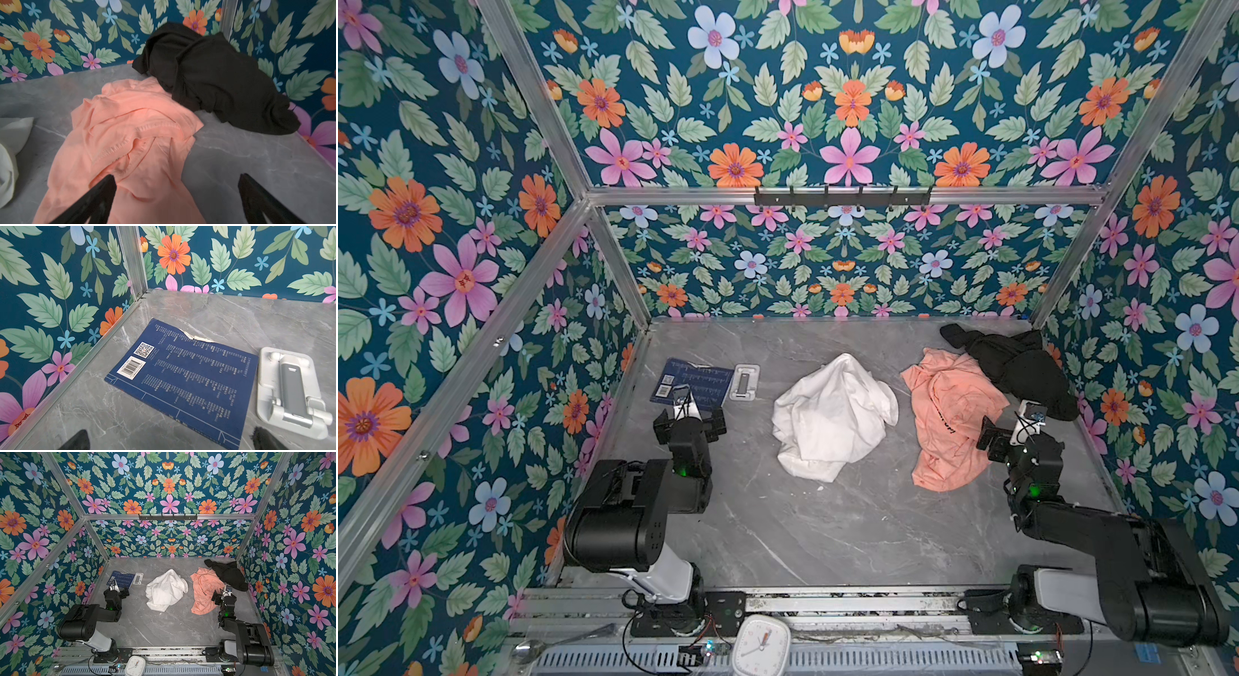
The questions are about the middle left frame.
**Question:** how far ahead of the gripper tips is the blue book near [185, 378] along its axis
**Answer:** Only counting the approach direction, the blue book near [185, 378] is forward of the fingertip plane by 12.0 cm.

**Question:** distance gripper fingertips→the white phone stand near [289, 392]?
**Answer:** Measured at the fingertips, my distance to the white phone stand near [289, 392] is 15.7 cm.

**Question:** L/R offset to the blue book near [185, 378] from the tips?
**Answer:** To be in line with the blue book near [185, 378], the fingertips should slide 1.7 cm to the right.

